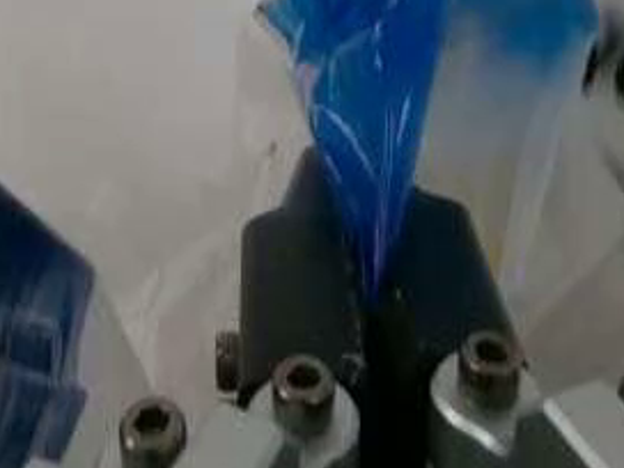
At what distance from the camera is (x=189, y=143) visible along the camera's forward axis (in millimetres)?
465

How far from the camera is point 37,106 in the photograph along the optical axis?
0.516 meters

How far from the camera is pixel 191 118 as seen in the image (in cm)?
45.9

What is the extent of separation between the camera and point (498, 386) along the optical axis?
0.091 metres

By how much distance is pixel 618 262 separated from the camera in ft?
1.107

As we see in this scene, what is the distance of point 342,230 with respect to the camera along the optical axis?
4.62 inches
